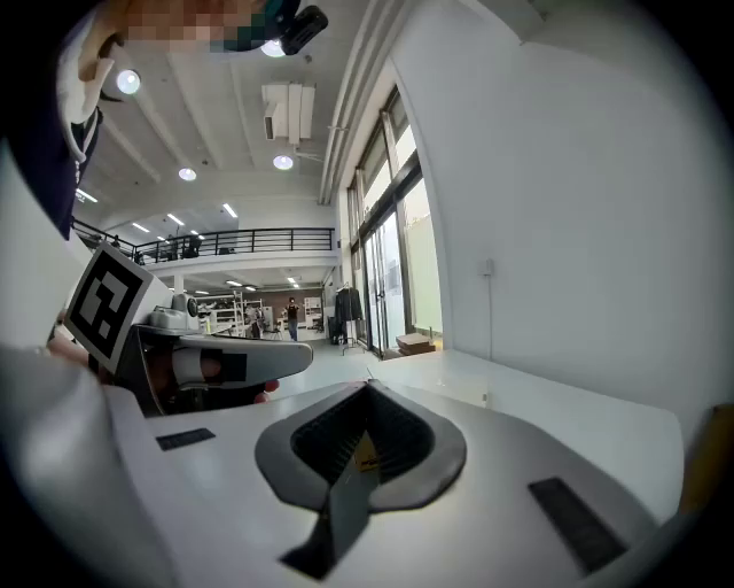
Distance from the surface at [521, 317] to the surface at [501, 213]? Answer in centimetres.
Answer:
~52.0 centimetres
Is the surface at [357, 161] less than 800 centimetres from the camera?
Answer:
yes
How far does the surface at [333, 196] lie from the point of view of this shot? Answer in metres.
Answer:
About 5.047 metres.
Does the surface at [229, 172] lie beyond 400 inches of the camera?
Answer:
no
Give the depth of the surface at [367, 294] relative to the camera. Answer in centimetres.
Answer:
Roughly 363.2 centimetres from the viewpoint.
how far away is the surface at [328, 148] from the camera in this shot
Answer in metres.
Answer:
Maybe 3.254 metres.
